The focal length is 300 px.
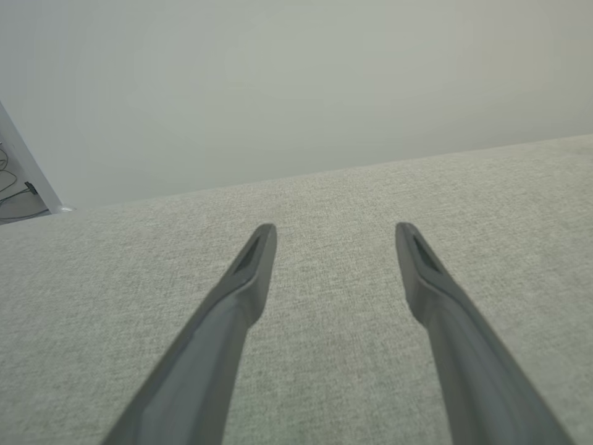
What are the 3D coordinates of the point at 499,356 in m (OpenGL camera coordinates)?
(0.042, -0.028, -0.058)

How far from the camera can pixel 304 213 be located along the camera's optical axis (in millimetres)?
214

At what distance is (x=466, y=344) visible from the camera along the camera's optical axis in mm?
62

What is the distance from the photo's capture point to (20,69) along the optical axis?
0.417 metres

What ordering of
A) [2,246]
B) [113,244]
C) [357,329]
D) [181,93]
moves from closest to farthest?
[357,329] < [113,244] < [2,246] < [181,93]

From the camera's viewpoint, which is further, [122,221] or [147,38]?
[147,38]

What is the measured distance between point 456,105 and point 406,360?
48.3 centimetres

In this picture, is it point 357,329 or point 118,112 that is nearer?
point 357,329

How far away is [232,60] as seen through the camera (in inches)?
16.54

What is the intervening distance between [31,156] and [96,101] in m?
0.154

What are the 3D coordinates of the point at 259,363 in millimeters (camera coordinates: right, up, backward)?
(-15, -57, -125)

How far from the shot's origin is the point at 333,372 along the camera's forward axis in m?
0.116

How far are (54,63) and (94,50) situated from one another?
61 mm

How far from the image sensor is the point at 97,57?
41.2cm

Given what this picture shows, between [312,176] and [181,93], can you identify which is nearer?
[312,176]

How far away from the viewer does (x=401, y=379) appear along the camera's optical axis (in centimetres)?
11.0

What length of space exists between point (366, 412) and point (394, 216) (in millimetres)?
123

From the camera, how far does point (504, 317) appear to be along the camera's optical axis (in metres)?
0.123

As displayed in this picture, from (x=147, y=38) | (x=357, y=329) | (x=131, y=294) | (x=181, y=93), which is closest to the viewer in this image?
(x=357, y=329)

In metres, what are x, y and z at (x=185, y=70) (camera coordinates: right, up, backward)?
(-0.154, 0.214, -0.426)

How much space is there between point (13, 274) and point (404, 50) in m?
0.493

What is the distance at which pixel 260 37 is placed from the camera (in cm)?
40.3

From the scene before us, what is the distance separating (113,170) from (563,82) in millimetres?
765
